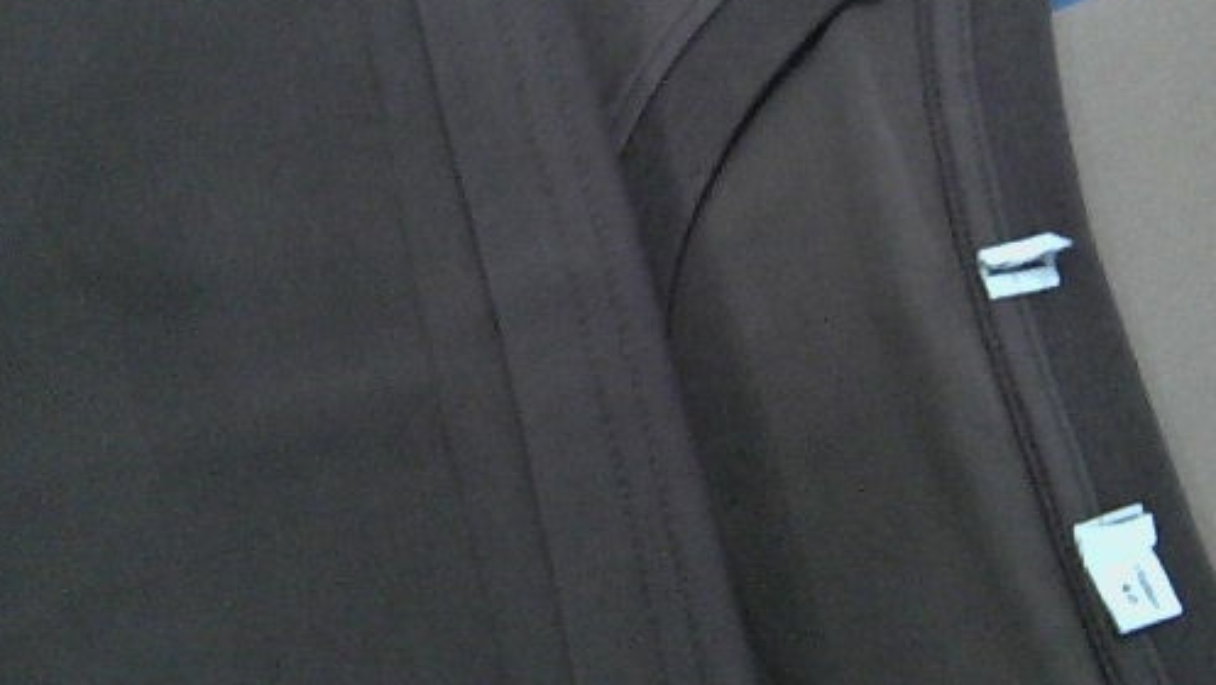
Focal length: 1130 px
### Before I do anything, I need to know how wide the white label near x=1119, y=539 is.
0.011 metres

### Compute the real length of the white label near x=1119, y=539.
0.019 metres

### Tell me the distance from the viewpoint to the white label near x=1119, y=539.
0.188 metres

